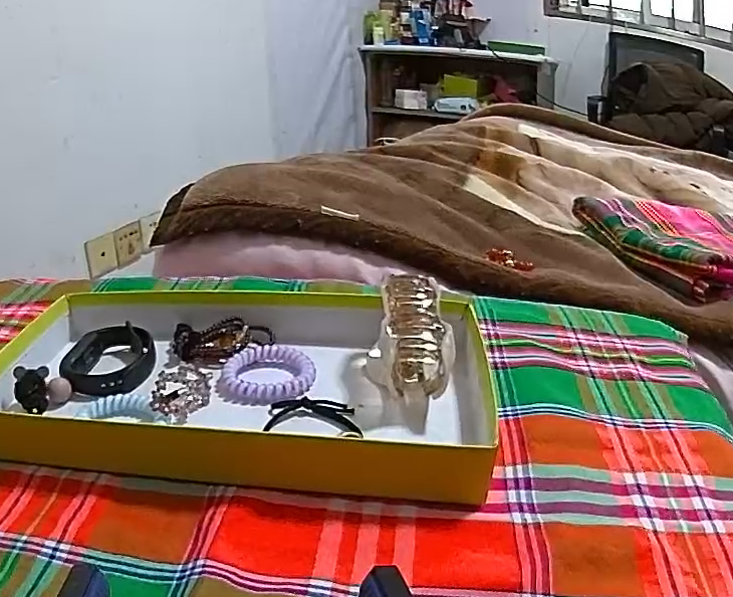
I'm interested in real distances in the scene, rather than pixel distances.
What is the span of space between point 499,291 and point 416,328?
27.8 cm

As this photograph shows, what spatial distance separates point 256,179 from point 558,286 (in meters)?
0.351

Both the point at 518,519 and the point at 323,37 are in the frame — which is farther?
the point at 323,37

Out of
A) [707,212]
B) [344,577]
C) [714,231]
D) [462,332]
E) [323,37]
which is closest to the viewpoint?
[344,577]

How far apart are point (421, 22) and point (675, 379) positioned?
2.302 m

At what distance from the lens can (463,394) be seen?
1.135 feet

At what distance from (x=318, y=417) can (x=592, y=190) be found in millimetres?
807

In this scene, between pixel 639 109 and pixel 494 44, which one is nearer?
pixel 639 109

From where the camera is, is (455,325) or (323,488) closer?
(323,488)

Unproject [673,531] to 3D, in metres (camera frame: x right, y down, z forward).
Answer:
(0.149, 0.097, 0.250)

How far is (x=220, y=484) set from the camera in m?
0.271

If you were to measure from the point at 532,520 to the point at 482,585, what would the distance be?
46 mm

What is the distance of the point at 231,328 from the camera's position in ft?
1.278

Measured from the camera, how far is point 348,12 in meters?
2.268

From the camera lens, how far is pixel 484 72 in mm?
2403

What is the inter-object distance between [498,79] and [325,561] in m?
2.447

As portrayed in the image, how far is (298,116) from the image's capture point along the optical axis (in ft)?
6.672

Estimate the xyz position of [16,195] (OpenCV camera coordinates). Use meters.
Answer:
(-0.667, -0.231, 1.068)

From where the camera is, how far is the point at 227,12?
159.3cm

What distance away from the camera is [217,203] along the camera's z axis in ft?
2.151

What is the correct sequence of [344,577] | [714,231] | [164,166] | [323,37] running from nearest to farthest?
1. [344,577]
2. [714,231]
3. [164,166]
4. [323,37]

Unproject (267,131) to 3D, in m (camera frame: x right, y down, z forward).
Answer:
(-0.285, -0.526, 1.865)

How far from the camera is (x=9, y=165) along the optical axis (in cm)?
103.8
